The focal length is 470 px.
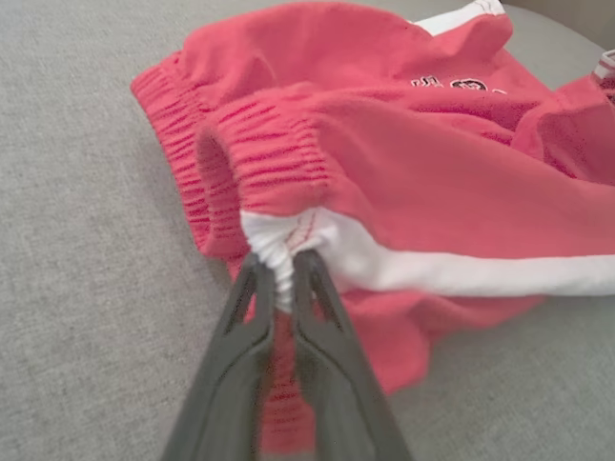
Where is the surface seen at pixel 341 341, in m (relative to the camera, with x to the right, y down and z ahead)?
(0.006, 0.019, 0.079)

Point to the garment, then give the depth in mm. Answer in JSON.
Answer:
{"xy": [433, 173], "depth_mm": 146}

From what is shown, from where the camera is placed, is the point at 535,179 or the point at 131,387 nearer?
the point at 131,387

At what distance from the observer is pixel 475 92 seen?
26.0 cm

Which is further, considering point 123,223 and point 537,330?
point 537,330

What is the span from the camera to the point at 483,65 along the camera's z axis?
1.066 ft

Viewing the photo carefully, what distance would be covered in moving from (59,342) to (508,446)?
0.153m

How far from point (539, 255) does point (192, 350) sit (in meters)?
0.133

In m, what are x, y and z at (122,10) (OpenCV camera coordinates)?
(-0.110, -0.131, 0.267)

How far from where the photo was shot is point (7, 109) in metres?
0.182

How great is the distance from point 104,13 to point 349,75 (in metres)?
0.145

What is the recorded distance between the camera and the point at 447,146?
0.148 metres

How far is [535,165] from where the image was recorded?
0.181 metres

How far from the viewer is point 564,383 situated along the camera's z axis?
0.192m

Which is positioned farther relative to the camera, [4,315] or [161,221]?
[161,221]

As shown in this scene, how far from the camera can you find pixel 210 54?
16.5cm

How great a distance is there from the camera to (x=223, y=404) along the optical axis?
0.066 metres

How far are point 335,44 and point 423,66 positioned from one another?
76mm
